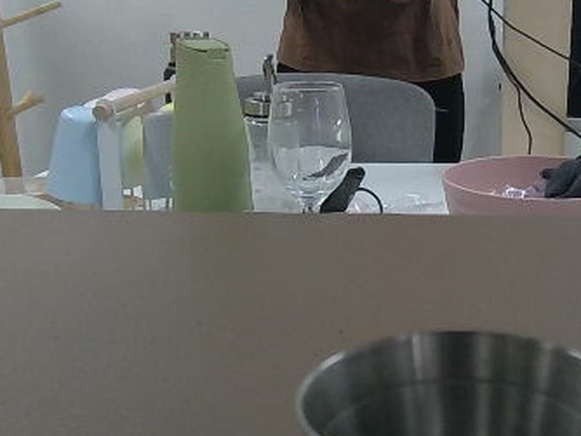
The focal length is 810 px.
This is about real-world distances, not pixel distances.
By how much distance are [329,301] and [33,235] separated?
0.26 metres

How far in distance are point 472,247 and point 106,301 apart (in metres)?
0.24

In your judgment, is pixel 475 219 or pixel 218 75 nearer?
pixel 475 219

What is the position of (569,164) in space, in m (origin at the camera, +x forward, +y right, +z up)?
(0.749, 0.266, 0.052)

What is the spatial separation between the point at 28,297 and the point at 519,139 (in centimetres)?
86.8

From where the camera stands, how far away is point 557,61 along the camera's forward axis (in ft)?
3.79

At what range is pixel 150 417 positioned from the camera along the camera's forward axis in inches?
13.99

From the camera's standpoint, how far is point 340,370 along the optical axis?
0.434 feet

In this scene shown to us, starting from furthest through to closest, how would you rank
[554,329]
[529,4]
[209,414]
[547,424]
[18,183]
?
[529,4], [18,183], [554,329], [209,414], [547,424]

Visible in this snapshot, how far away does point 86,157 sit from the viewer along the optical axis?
82.1 centimetres

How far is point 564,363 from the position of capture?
0.13 meters

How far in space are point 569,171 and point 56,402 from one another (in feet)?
1.75

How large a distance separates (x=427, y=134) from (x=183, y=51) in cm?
70.6

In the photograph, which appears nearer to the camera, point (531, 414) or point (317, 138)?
point (531, 414)

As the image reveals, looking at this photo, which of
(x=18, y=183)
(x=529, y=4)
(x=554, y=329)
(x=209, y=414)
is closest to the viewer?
(x=209, y=414)

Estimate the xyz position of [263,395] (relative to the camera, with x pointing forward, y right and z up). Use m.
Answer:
(0.367, -0.012, -0.080)

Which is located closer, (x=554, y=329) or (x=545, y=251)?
(x=554, y=329)

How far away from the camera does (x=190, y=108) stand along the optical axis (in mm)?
708

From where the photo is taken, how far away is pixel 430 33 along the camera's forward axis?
158.3cm

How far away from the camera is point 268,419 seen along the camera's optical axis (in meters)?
0.35

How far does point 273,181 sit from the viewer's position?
0.77 metres

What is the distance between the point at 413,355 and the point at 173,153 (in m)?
0.61

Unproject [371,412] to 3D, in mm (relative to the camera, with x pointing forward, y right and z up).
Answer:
(136, 14, -33)
